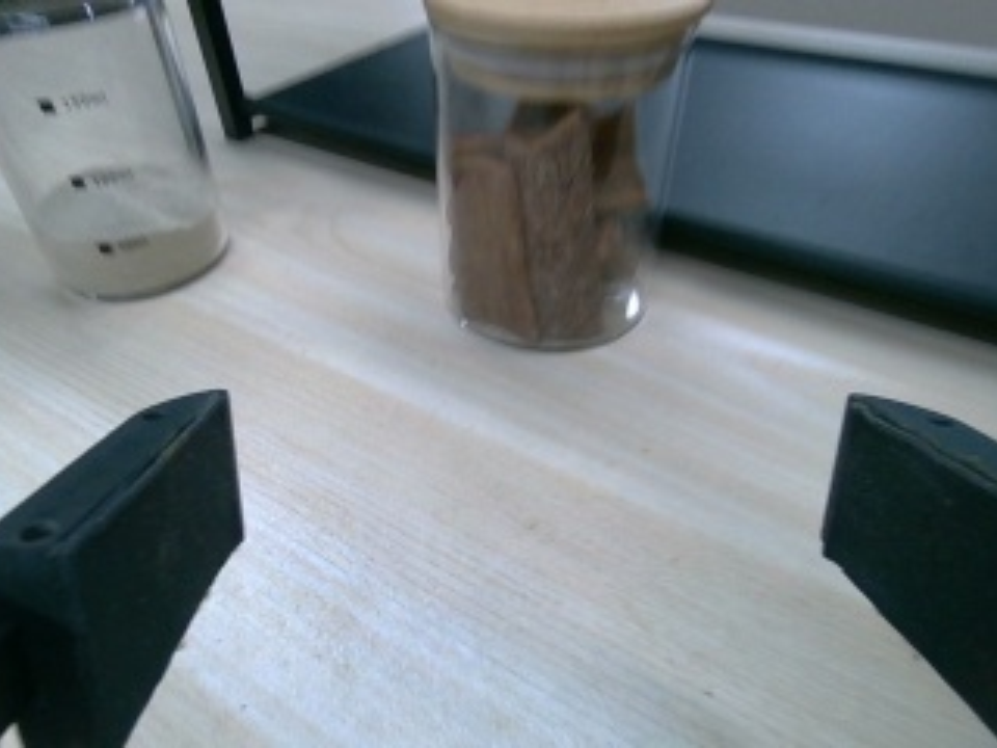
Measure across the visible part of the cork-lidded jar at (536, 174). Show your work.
Actual size ≈ 5.9 cm
Endpoints: (440, 174), (668, 174)
Apparent size = 668 − 440 = 228 px
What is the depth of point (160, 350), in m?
0.198
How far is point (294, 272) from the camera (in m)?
0.227
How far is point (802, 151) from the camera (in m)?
0.267
